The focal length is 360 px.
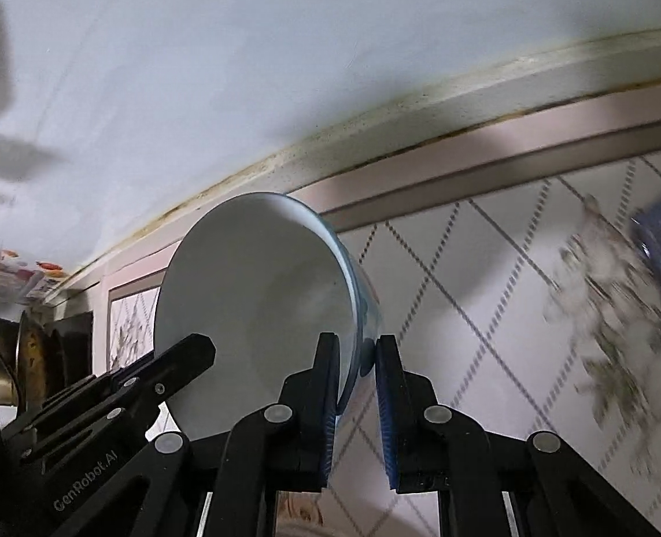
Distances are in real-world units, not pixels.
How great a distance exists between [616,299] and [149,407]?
0.843ft

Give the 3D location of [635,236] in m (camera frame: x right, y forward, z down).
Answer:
(0.189, 0.161, -0.018)

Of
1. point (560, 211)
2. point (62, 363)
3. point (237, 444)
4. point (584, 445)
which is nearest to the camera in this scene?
point (237, 444)

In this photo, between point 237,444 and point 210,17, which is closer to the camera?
point 237,444

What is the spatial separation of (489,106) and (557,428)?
229 mm

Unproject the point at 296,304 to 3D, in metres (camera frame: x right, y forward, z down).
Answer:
(-0.016, 0.171, 0.017)

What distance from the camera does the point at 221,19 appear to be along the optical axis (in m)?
0.164

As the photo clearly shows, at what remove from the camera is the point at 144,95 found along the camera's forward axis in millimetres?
214

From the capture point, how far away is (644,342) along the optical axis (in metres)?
0.148

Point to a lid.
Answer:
(34, 352)

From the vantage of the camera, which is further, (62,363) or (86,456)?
(62,363)

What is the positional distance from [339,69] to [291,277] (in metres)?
0.151

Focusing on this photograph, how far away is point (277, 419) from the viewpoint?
2.95 inches

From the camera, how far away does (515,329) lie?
0.200m

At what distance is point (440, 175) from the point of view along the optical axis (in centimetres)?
24.8

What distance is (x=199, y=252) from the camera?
0.514 ft

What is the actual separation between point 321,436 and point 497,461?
3.9 centimetres

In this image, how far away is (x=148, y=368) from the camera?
13.6 cm
